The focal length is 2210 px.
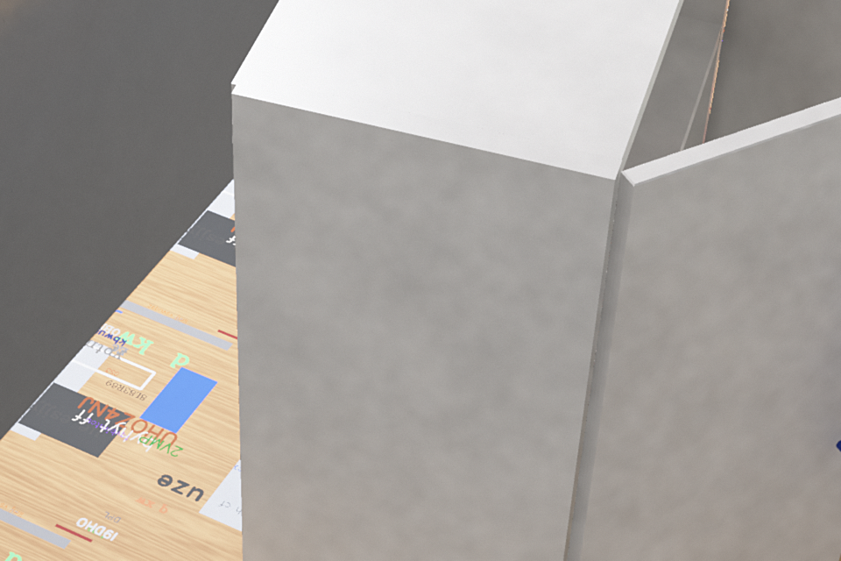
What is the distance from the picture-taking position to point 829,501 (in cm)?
156.0

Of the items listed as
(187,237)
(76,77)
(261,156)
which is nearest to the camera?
(261,156)

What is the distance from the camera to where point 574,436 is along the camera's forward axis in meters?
1.37

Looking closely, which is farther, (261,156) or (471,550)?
(471,550)

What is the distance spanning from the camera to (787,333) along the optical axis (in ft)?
4.57

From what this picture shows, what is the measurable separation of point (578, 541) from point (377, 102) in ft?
1.14

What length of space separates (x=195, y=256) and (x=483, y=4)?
24.02 inches

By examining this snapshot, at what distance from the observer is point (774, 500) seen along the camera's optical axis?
152.1 cm

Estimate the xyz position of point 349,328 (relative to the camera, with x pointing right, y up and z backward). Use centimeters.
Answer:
(-4.3, -2.9, -136.3)

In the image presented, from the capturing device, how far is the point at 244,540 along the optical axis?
5.047 feet

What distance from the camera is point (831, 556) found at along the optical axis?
63.58 inches

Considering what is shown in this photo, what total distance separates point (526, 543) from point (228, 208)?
22.75 inches

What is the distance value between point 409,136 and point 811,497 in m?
0.47

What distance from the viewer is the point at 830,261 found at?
4.473ft

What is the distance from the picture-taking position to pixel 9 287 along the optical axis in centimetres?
207.3

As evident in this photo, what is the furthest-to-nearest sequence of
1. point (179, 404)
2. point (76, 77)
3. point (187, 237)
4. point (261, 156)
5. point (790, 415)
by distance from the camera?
point (76, 77) > point (187, 237) > point (179, 404) > point (790, 415) > point (261, 156)

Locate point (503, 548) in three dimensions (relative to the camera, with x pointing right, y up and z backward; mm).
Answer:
(55, -177, -1462)

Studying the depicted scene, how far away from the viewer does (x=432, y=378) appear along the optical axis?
4.500 ft

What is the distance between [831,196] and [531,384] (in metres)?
0.21

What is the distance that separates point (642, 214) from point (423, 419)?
0.24 m

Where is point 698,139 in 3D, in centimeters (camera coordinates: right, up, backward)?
(22.6, 11.4, -180.2)

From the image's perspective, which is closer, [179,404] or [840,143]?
[840,143]
